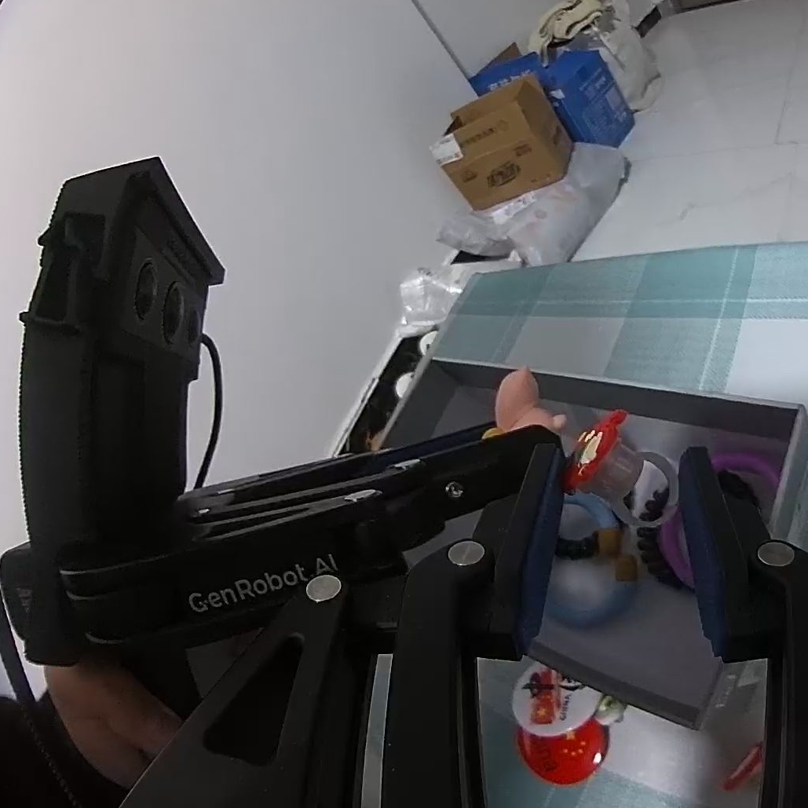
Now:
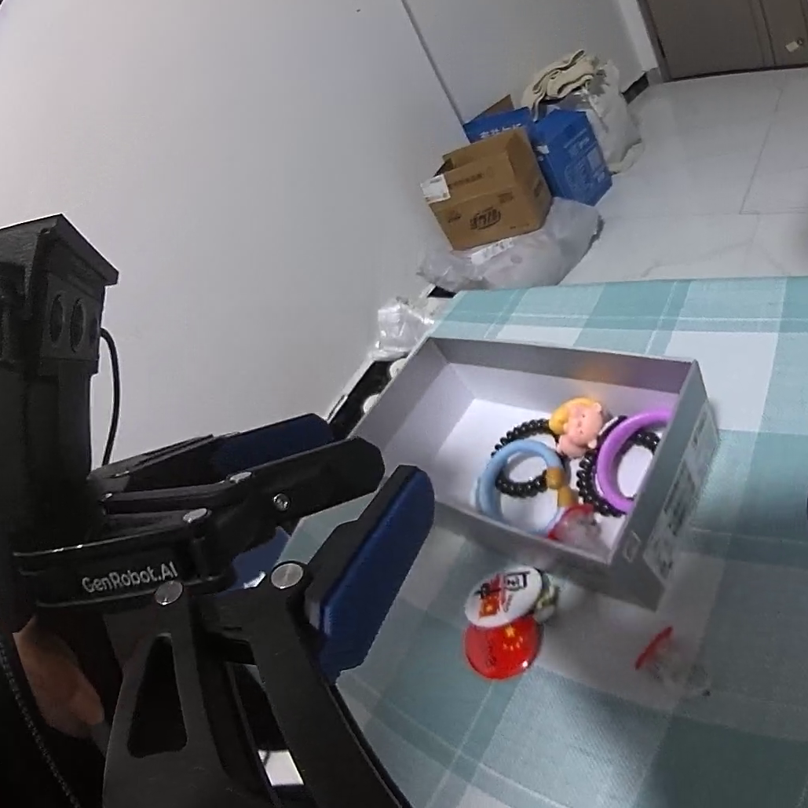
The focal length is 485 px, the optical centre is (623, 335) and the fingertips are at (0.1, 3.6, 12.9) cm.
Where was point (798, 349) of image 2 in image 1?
out of view
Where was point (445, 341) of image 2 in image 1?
[453, 366]
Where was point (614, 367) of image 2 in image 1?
[691, 408]
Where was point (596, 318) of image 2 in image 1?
[642, 302]
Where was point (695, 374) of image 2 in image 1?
[802, 424]
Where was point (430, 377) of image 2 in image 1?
[442, 404]
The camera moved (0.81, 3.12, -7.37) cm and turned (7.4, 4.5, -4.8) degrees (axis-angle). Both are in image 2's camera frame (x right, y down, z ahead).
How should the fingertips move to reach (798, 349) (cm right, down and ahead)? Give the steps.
Match in image 1: out of view, so can't triangulate
Depth by eye ≈ 27.4 cm
Right of the camera ≈ 10.4 cm
Down from the camera ≈ 0.8 cm
From the fingertips = (right, down, depth) - fingertips = (10.4, 0.8, 27.4) - (0.1, 3.6, 12.9) = (10.3, -2.8, 14.5) cm
If I closed now, would that point be between the fingertips? no
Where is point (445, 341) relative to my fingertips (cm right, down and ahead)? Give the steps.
Match in image 1: (453, 366)
Lens distortion: small
Without the rotation = (453, 366) rotated by (-7.4, -4.5, 4.8) degrees = (401, 415)
Parallax in y = 415 - 341 = 74 px
Pixels from centre = 415 - 335 = 80 px
Depth = (focal length · move down - pixels from centre · move ahead) / parallax = (485 · 3.12 - 80 · (-7.37)) / 74 = (1513.2 - (-589.6)) / 74 = 2102.8 / 74 = 28.4 cm
Right of the camera ≈ -10.9 cm
Down from the camera ≈ 0.4 cm
From the fingertips = (right, down, depth) - fingertips = (-10.9, 0.4, 28.4) - (0.1, 3.6, 12.9) = (-11.0, -3.2, 15.5) cm
If I closed now, would that point be between the fingertips? no
